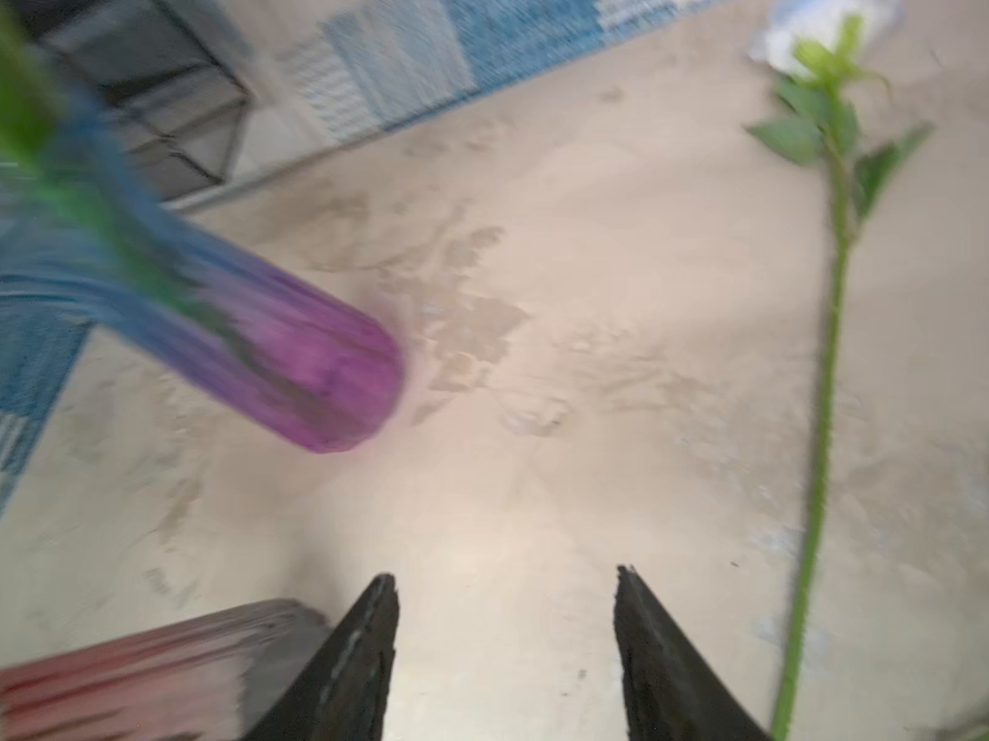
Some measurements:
### Is the purple vase at (300, 361) to the left of the robot's fingers? Return JSON.
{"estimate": true}

### Straight-line from the fingertips, is the green stem at (840, 176) at most 420 mm away? Return JSON.
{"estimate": true}

### Would the gripper's fingertips stop short of the purple vase at (300, 361) on a forward move of 250 mm? Return JSON.
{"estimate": false}

